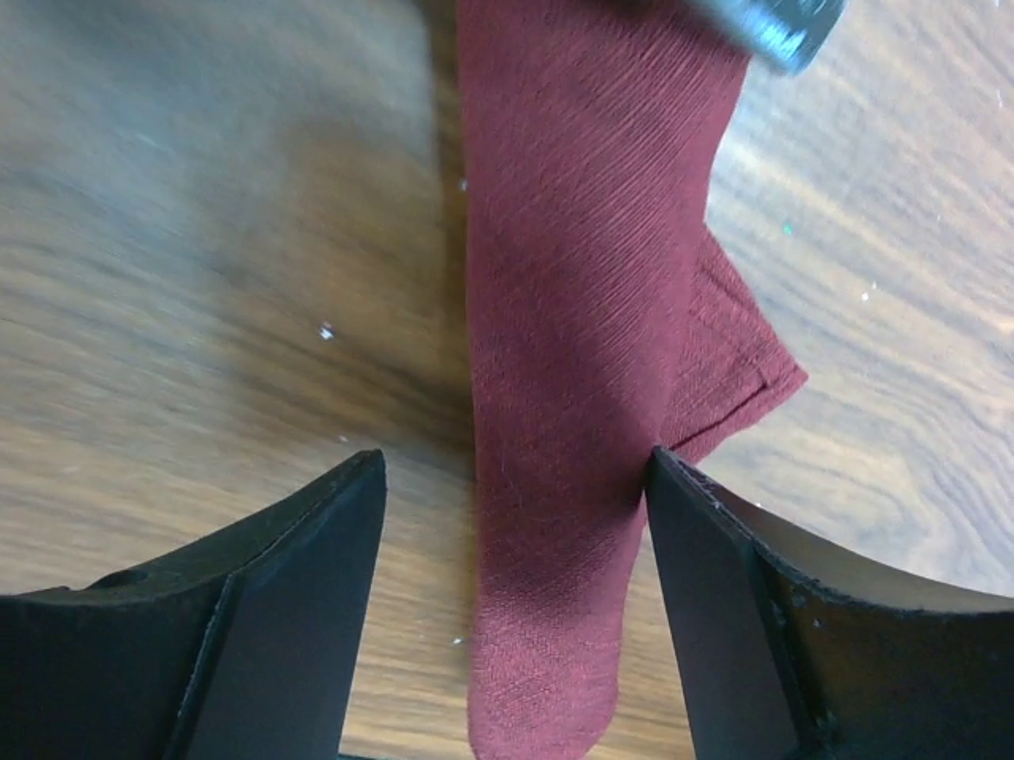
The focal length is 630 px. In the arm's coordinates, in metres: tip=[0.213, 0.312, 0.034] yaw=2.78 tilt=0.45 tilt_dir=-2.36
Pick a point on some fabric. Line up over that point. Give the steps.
Fabric: at (621, 339)
Spot straight below the gripper: (513, 464)
Gap right in the image ≈ 0.021 m
Gap up in the image ≈ 0.034 m
Image right, in the arm's axes = (cos(yaw), sin(yaw)) = (cos(2.78), sin(2.78)) = (-0.935, 0.354)
Image up, in the arm's axes = (-sin(yaw), cos(yaw)) = (-0.354, -0.935)
Move = gap right × image right + gap up × image up = 0.021 × (-0.935, 0.354) + 0.034 × (-0.354, -0.935) = (-0.032, -0.024) m
Goal = tip + move = (0.213, 0.312) + (-0.032, -0.024) = (0.181, 0.288) m
Distance to move = √((-0.032)² + (-0.024)²) = 0.040 m
Already lined up (within 0.02 m)? 0.040 ≥ 0.02, so no
